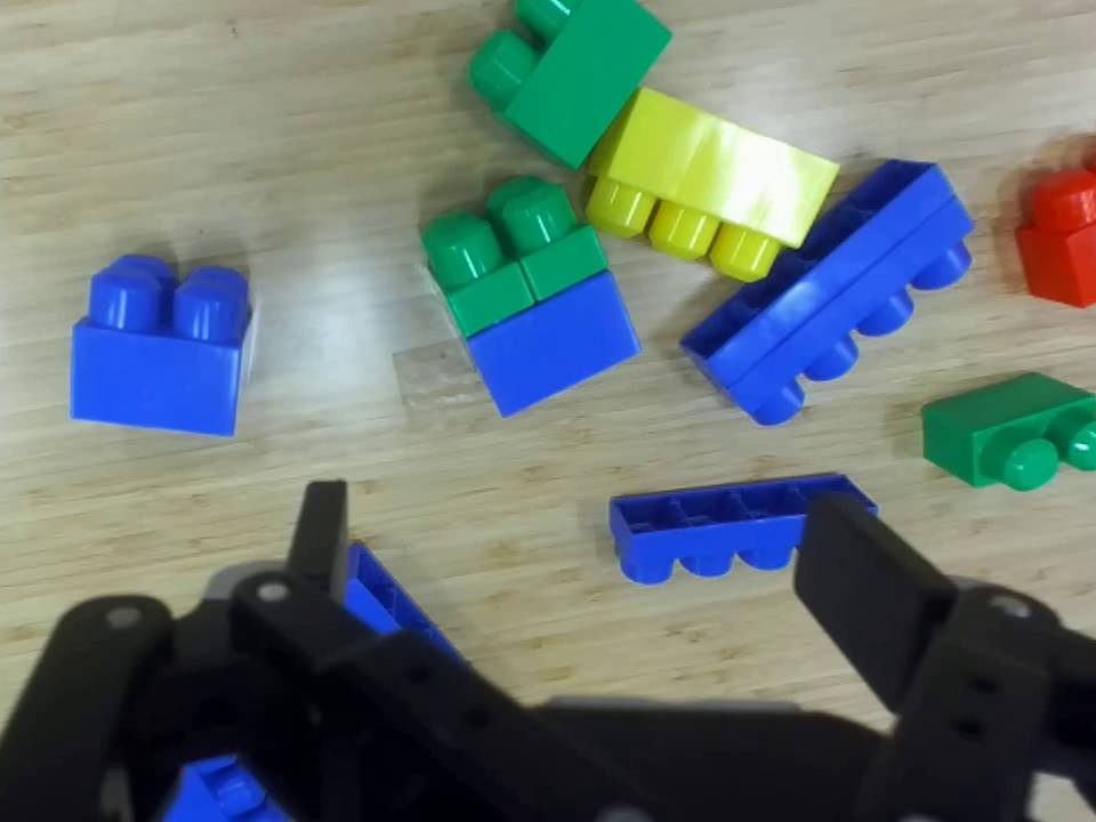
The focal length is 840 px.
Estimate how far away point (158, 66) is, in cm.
34.2
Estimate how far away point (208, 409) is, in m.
0.340
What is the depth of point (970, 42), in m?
0.375
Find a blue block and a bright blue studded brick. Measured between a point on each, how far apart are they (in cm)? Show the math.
Blue block: pixel (695, 526), depth: about 41.4 cm
Bright blue studded brick: pixel (883, 247), depth: about 37.1 cm
Offset in the image plane: about 14.7 cm
Depth offset = 41.4 - 37.1 = 4.3 cm
Total distance = sqrt(offset in the image plane^2 + depth offset^2) = sqrt(14.7^2 + 4.3^2) = 15.3 cm
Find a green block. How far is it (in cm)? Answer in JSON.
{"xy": [1020, 426], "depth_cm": 40.6}
